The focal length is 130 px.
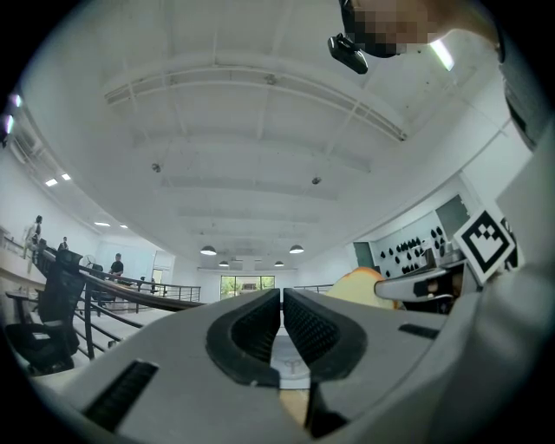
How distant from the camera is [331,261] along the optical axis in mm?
5158

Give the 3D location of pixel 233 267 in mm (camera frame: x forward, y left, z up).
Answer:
(6569, 2355, -2450)

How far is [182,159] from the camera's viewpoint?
2.505 m

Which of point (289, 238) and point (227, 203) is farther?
point (289, 238)

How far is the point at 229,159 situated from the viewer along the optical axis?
9.069ft

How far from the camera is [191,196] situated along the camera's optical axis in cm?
360.0

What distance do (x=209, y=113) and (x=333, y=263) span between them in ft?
19.816

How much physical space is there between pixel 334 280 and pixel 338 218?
2.538 m

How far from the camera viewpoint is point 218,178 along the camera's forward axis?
10.778 feet

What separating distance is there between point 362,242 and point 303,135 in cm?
425.9

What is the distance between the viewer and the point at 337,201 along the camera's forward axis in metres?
4.305

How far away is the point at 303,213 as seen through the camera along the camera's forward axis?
4.865 metres

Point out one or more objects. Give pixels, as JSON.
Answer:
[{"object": "food", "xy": [363, 282]}]

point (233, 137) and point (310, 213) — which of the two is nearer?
point (233, 137)

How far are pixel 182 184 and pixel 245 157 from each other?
2.044 metres

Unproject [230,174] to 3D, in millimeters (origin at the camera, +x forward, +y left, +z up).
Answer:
(3164, 1231, 1216)

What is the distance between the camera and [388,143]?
7.182 ft

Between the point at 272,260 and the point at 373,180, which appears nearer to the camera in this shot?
the point at 373,180
